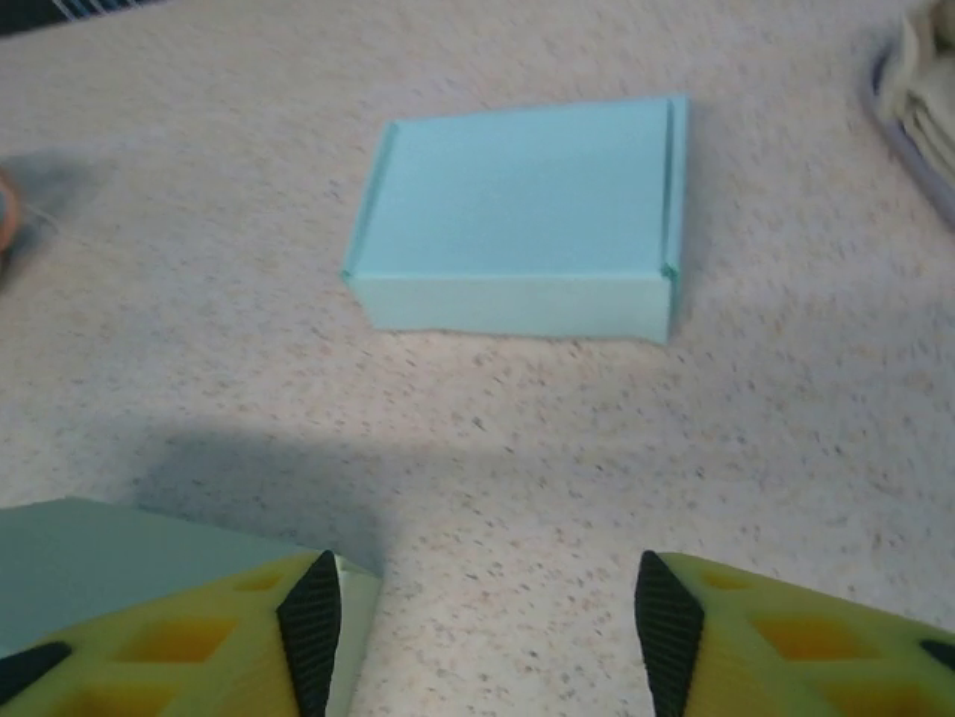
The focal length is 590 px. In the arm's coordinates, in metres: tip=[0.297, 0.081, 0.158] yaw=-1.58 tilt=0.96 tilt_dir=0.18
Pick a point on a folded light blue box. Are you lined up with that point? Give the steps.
Folded light blue box: pixel (523, 218)
Where the gripper would land if it went straight down: (587, 629)
Gap right in the picture ≈ -0.011 m
Gap up in the picture ≈ 0.166 m
Picture right, in the arm's axes = (cos(yaw), sin(yaw)) = (cos(-1.58), sin(-1.58)) = (-0.009, -1.000)
Picture up, in the arm's axes = (-sin(yaw), cos(yaw)) = (1.000, -0.009)
Move = gap right × picture right + gap up × picture up = -0.011 × (-0.009, -1.000) + 0.166 × (1.000, -0.009) = (0.166, 0.010) m
Target = tip + move = (0.297, 0.081) + (0.166, 0.010) = (0.463, 0.091) m
Length of the move = √(0.166² + 0.010²) = 0.166 m
Lined up (within 0.02 m)? 0.166 ≥ 0.02, so no
